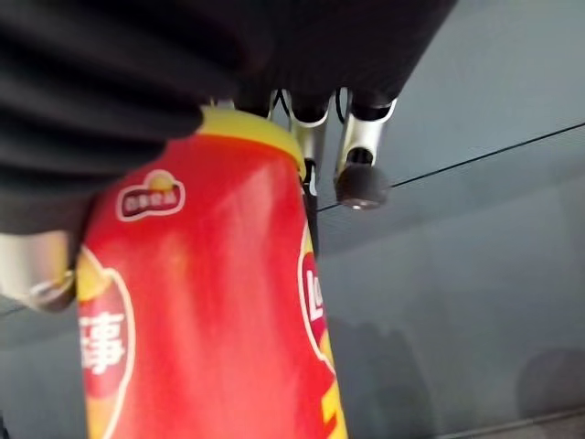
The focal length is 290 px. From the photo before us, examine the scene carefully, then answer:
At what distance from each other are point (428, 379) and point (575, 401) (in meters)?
0.13

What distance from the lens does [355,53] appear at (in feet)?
0.21

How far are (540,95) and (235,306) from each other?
33.8 centimetres

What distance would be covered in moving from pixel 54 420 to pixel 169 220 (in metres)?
0.49

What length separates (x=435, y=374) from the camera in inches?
11.38

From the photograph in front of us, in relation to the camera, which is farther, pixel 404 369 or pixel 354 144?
pixel 404 369

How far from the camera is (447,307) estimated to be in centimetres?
28.3

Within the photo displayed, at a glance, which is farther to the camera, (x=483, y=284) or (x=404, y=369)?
(x=404, y=369)

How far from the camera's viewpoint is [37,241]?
0.06 meters

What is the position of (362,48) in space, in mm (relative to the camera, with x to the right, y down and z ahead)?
(18, -40, 62)

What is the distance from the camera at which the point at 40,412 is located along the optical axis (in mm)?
391

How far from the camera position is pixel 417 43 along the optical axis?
0.06 metres

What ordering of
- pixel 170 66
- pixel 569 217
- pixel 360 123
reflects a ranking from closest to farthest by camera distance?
pixel 170 66 → pixel 360 123 → pixel 569 217

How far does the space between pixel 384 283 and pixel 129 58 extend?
29.4 centimetres

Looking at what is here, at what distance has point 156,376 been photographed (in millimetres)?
62

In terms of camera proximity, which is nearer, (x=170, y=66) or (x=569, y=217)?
(x=170, y=66)

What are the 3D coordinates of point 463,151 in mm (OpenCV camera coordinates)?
(174, -77, 272)

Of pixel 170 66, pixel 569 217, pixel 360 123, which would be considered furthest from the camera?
pixel 569 217

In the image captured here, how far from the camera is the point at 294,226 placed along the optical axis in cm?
7.9

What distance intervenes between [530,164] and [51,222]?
34.5cm

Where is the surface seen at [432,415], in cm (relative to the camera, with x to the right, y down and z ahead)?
(15.5, 18.4, 29.1)

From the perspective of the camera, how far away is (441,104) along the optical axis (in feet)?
0.90

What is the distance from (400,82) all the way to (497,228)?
258mm
